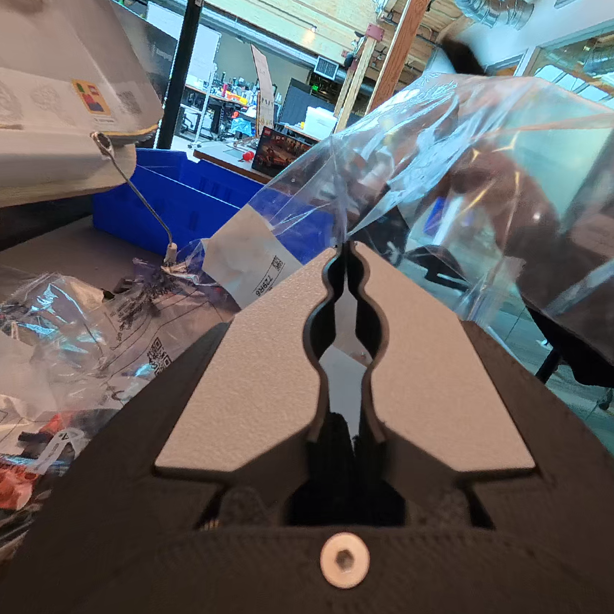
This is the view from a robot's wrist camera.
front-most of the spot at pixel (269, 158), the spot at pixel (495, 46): the spot at pixel (269, 158)
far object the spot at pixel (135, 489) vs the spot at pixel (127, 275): the spot at pixel (127, 275)
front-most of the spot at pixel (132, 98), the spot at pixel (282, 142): the spot at pixel (132, 98)
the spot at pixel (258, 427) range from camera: 7.3 cm
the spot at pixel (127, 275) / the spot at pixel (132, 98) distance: 26.5 cm
